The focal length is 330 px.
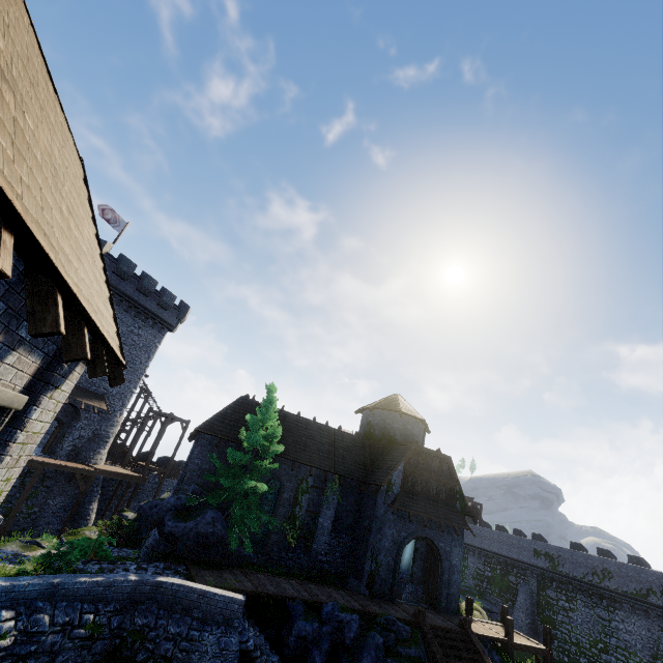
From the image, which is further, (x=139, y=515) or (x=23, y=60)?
(x=139, y=515)

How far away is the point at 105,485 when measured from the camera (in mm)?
32344

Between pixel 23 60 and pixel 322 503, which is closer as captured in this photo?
pixel 23 60

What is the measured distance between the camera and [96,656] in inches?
366

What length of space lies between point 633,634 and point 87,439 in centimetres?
5075

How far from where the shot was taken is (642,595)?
29281mm

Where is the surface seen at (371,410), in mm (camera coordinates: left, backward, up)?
(-3322, -27609, -6600)

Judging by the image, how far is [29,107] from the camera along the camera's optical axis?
151 inches

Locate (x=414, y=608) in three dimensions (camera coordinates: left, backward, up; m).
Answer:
(-4.82, -19.14, -16.00)

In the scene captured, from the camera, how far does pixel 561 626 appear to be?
34.1m

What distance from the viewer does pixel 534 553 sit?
3875 centimetres

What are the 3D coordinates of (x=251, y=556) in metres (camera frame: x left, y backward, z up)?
(4.70, -19.42, -13.20)

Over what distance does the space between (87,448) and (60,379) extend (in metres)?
29.7

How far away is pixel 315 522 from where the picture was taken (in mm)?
21672

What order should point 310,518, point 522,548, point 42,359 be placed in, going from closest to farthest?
point 42,359 < point 310,518 < point 522,548

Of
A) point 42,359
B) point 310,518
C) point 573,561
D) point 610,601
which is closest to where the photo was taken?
point 42,359

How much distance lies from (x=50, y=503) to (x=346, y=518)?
23.2 meters

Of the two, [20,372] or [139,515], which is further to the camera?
[139,515]

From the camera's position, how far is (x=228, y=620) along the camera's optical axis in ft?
36.6

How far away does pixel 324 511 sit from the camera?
2197cm

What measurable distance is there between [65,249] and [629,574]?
4690 centimetres

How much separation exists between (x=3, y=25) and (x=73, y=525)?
1379 inches

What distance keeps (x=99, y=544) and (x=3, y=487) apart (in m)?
13.5
